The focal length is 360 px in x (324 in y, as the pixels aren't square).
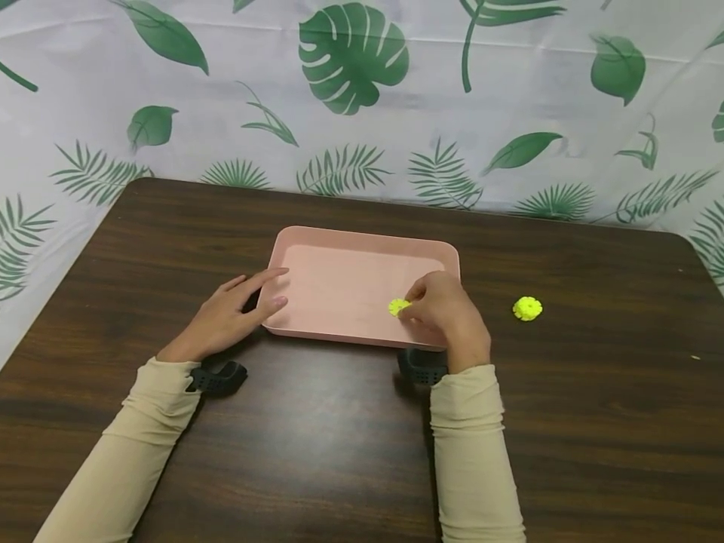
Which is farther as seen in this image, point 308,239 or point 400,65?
point 308,239

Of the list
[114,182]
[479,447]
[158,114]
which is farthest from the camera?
[114,182]

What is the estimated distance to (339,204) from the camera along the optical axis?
0.672 m

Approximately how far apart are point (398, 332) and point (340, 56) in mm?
420

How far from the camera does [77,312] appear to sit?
0.478 metres

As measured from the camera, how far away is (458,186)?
2.136 feet

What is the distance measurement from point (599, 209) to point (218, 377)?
730 millimetres

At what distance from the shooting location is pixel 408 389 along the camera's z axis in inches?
17.96

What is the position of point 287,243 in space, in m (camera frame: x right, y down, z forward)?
(-0.119, -0.050, 0.572)

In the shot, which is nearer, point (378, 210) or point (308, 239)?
point (308, 239)

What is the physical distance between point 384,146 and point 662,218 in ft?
1.845

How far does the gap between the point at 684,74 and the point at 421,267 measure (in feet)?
1.486

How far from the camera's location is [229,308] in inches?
17.60

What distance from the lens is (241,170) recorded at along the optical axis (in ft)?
2.044

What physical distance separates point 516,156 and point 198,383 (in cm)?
59.9

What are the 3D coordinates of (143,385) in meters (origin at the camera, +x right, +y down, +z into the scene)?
(-0.232, 0.134, 0.376)

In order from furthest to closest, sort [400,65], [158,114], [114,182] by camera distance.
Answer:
1. [114,182]
2. [158,114]
3. [400,65]

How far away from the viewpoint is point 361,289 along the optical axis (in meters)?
0.541

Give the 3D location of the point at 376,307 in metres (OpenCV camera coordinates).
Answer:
(0.021, 0.057, 0.522)

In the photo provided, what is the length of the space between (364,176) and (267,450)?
0.482 metres

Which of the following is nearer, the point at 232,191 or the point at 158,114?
the point at 158,114

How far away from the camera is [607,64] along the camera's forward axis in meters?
0.490

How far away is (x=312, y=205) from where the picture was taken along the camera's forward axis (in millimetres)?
662
